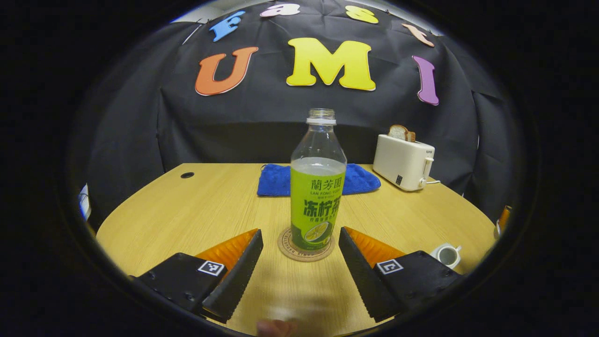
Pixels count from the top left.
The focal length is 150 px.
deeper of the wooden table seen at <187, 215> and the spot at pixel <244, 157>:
the spot at pixel <244, 157>
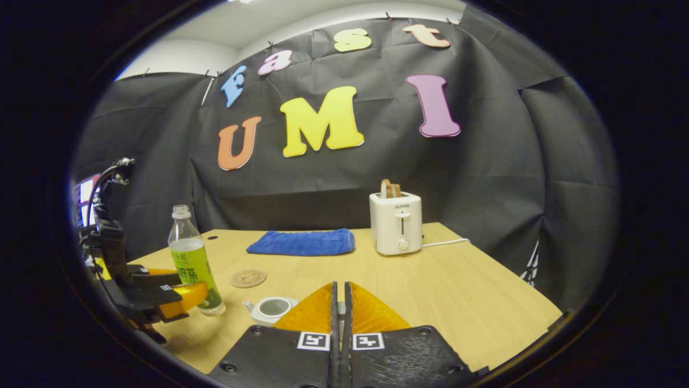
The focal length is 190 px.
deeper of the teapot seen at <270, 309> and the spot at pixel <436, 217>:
the spot at pixel <436, 217>
